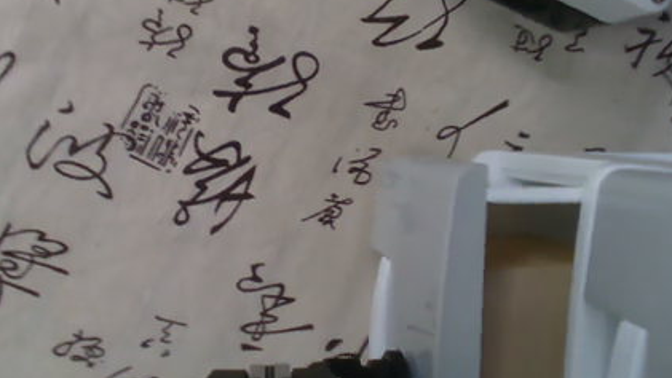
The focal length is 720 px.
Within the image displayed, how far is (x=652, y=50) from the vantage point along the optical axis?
0.327 meters

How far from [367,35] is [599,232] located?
12.6 cm

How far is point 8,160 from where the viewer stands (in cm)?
27.1

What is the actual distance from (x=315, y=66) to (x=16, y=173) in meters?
0.125

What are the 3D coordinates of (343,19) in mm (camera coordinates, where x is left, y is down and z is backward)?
(-3, -69, -292)

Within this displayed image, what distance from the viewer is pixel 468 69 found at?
30.5 centimetres

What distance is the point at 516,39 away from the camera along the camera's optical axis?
0.310m

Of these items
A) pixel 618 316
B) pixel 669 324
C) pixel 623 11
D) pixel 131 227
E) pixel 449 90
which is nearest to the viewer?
pixel 669 324

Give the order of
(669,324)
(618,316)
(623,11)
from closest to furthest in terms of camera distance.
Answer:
(669,324)
(618,316)
(623,11)

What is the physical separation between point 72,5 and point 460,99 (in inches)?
6.33

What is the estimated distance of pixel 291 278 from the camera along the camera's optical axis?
30.1cm

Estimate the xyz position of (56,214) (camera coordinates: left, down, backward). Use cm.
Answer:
(11.0, 1.0, -27.7)

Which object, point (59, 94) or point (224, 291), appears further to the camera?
point (224, 291)

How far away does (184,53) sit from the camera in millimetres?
280

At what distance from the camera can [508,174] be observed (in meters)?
0.303

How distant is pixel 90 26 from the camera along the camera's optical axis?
27.2 centimetres

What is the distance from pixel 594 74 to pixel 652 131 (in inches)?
1.49

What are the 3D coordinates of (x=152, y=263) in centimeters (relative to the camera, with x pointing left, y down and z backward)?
(7.4, 3.0, -28.8)

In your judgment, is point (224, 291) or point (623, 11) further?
point (224, 291)

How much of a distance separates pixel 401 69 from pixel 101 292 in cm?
15.2

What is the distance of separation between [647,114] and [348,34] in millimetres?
138

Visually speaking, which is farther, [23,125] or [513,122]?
[513,122]

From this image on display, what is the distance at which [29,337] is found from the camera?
0.918 feet
